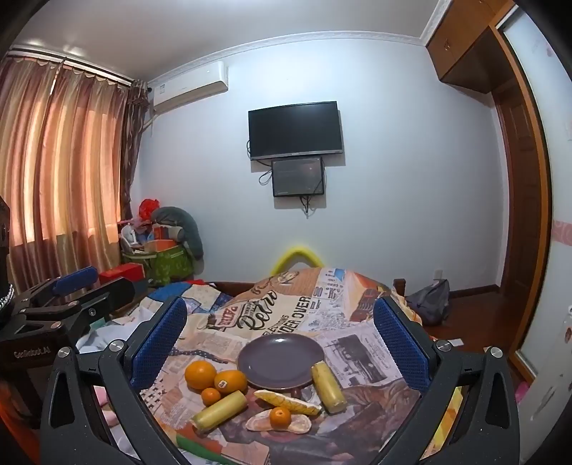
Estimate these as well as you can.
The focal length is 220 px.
> How far into the scene is the spot at <394, 198>, counting from the camera, in feet?
5.1
> Need depth of the spot at <143, 294> from the camera. Answer in feet.
3.7
> whether the spot at <309, 377> is farther from the viewer than the spot at <161, 275>
(Y/N)
N
> how far away is the spot at <394, 198> from the spot at <153, 249>
Answer in feet.
6.4
> Please tell me the depth of the spot at <153, 249> as seen from the camera. Answer in feet.
5.2
> From where this photo was taken, how far away is the spot at <458, 221>, in feet?
4.8
